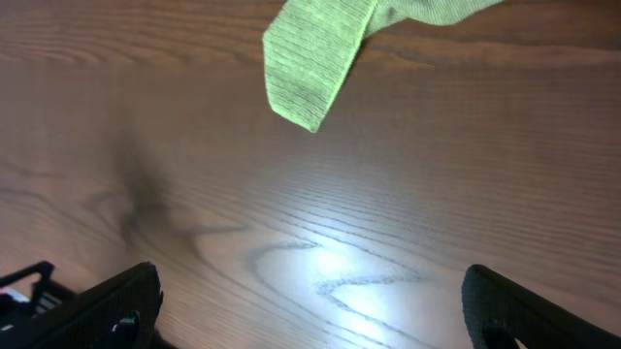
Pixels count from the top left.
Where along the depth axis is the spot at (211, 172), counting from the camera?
roughly 37.4 cm
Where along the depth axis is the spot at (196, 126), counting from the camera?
roughly 37.7 cm
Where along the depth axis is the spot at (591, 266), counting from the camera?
roughly 22.8 cm
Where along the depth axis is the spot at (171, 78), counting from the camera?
roughly 38.7 cm
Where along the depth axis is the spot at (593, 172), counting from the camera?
roughly 22.2 cm
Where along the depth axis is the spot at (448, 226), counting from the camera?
roughly 26.7 cm
